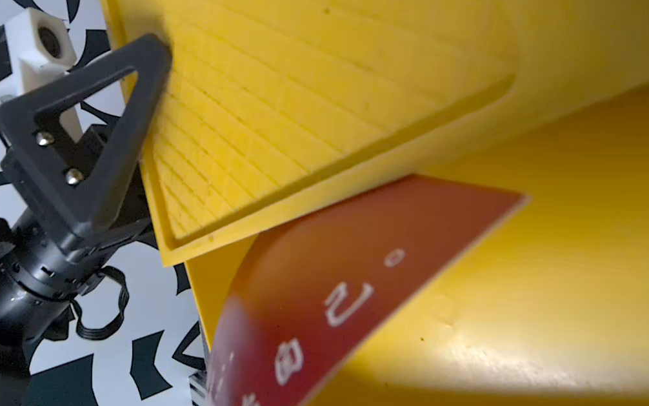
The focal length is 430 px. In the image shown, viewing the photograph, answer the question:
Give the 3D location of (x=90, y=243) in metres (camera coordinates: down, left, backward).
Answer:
(0.017, 0.101, -0.171)

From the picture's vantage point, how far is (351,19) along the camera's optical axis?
0.099m

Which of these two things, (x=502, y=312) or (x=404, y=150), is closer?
(x=404, y=150)

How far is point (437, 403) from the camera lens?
19.6 cm

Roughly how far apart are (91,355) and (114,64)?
2.031 feet

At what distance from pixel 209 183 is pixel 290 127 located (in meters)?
0.053

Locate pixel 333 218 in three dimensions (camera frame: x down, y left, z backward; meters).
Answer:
(0.004, -0.001, -0.111)

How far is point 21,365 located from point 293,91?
0.240 m

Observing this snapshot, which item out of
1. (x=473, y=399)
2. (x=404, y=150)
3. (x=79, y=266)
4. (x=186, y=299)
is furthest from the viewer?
(x=186, y=299)

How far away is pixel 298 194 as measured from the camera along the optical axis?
11.7cm

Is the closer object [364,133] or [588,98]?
[588,98]

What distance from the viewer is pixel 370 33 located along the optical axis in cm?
9.6

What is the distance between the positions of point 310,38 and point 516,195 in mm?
58

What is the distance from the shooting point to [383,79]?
0.096 metres

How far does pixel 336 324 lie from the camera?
0.268 feet

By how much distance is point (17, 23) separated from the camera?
0.207 m

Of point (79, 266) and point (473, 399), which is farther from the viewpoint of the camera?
point (79, 266)

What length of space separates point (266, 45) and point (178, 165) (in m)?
0.076

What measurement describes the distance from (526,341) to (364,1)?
0.125 meters

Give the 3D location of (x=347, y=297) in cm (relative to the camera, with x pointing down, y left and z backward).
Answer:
(1.7, -0.3, -8.5)

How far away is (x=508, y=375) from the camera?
175 mm

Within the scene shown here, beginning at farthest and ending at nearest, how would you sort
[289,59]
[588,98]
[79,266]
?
1. [79,266]
2. [289,59]
3. [588,98]

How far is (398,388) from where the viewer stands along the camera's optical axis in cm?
20.9
